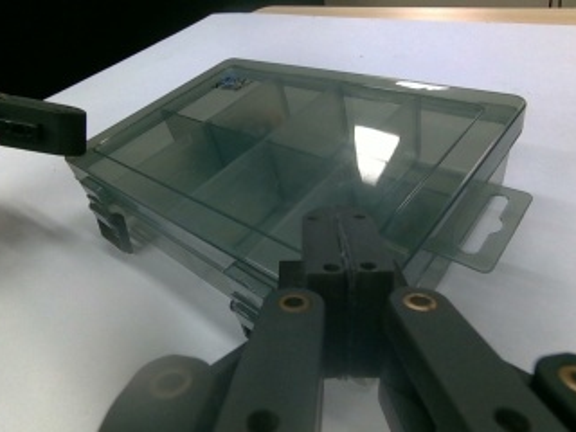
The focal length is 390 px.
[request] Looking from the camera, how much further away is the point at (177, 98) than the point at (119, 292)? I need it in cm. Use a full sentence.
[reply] Relative to the camera, the point at (177, 98) is deeper than the point at (119, 292) by 4.5 cm.
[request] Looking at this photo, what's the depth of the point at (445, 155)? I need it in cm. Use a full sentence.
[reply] The point at (445, 155) appears at a camera distance of 13.9 cm.
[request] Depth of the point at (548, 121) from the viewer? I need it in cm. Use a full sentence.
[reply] From the viewpoint of this photo, the point at (548, 121) is 22.0 cm away.
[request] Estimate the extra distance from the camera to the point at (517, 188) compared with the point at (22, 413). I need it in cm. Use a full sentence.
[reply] From the viewpoint, the point at (517, 188) is farther than the point at (22, 413) by approximately 2.9 cm.
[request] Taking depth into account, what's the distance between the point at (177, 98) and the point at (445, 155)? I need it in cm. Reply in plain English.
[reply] Straight-line distance, the point at (177, 98) to the point at (445, 155): 16.8 cm.
